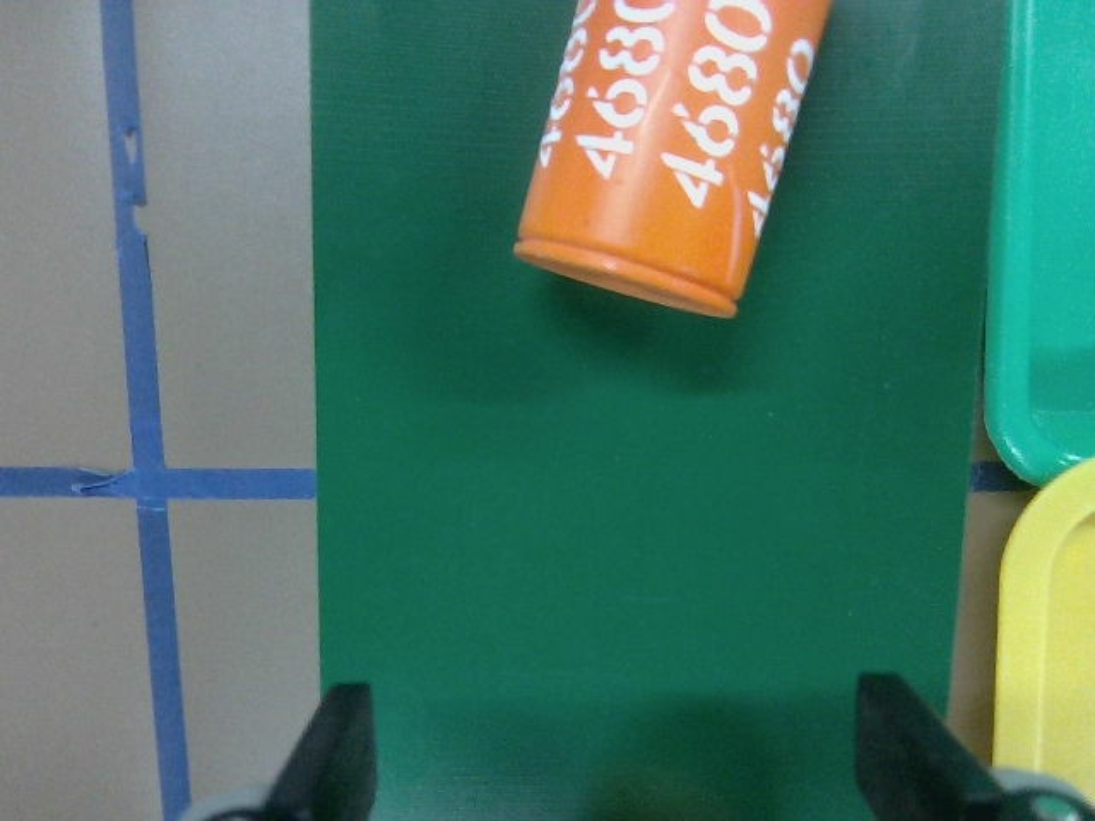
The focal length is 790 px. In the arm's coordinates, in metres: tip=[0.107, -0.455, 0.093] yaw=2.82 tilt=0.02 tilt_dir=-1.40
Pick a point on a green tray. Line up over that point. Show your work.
Green tray: at (1039, 351)
Going straight down, the gripper lands at: (603, 651)
Error right in the image: about 0.139 m
Error up in the image: about 0.068 m
Image right, in the arm's axes = (cos(yaw), sin(yaw)) = (cos(2.82), sin(2.82)) = (-0.949, 0.316)
Image up, in the arm's axes = (-sin(yaw), cos(yaw)) = (-0.316, -0.949)
Move = error right * image right + error up * image up = 0.139 * (-0.949, 0.316) + 0.068 * (-0.316, -0.949) = (-0.153, -0.021) m
Target = tip + move = (0.107, -0.455) + (-0.153, -0.021) = (-0.046, -0.476) m
Distance to move = sqrt((-0.153)^2 + (-0.021)^2) = 0.154 m
Already lined up (within 0.02 m)? 0.154 >= 0.02, so no
